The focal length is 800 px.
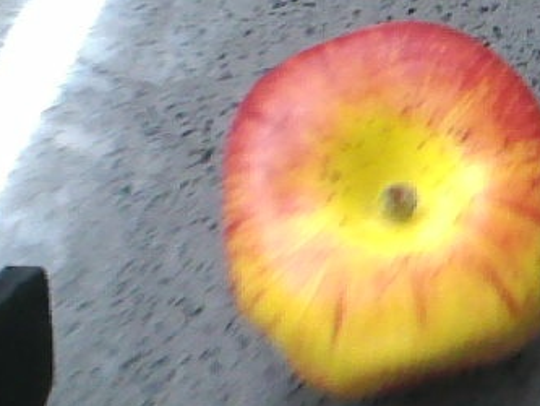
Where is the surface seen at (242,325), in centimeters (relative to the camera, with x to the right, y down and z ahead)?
(-0.7, 3.1, 20.7)

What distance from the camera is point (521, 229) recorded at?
0.138 metres

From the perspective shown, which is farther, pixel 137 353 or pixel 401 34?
pixel 137 353

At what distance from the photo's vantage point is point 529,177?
0.139m

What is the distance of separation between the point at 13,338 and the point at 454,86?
8.4cm

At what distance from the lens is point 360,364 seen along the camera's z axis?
0.142m

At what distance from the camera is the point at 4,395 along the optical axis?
4.08 inches

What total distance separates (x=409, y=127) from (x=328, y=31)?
78 mm

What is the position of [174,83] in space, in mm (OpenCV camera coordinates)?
(-26, -32, 217)

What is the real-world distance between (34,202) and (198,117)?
0.047 m

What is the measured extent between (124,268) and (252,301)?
72 mm

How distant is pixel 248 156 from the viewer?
0.148 m

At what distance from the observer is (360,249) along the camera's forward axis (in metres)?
0.142

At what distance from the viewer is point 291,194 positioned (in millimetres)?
145

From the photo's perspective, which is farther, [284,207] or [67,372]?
[67,372]

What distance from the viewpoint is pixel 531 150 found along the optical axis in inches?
5.50

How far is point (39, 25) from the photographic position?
223 millimetres

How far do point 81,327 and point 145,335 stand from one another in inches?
0.63

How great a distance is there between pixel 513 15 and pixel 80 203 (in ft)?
0.413

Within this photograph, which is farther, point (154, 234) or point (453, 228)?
point (154, 234)

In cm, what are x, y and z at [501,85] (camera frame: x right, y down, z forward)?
(4.3, -2.2, 14.3)
